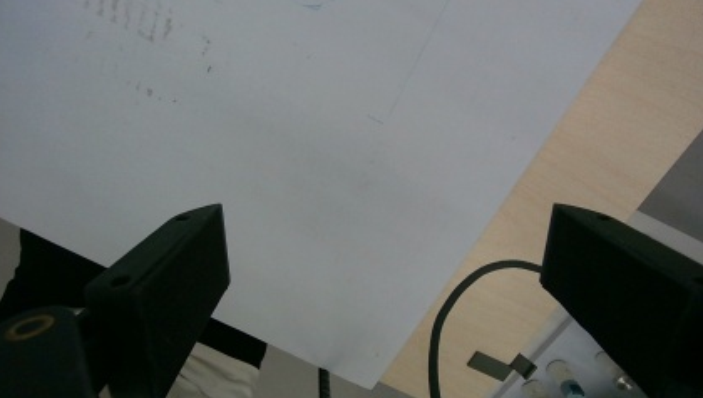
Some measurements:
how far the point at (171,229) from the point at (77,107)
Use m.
The distance of the point at (171,229) from the point at (77,107) is about 0.337 meters.
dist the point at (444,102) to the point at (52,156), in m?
Going straight from the point at (444,102) to the point at (52,156) covers 0.366 meters.
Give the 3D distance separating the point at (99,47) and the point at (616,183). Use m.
As the crow flies, the point at (99,47) to the point at (616,183) is 0.476 meters.
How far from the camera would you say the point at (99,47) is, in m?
The camera sees the point at (99,47) at a depth of 0.311 meters.
